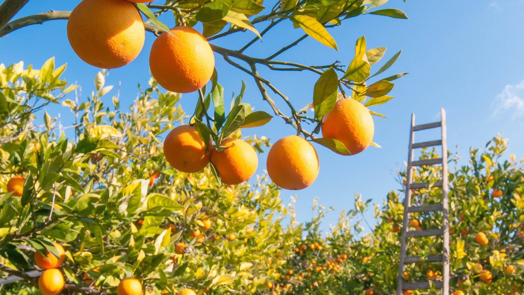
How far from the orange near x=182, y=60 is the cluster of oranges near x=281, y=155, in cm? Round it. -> 19 centimeters
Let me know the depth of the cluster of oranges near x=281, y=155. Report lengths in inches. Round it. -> 25 inches
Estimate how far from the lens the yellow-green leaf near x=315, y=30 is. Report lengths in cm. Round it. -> 59 centimeters
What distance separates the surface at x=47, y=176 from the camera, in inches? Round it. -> 32 inches
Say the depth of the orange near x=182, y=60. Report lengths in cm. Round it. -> 54 centimeters
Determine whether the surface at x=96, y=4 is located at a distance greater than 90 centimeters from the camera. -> no
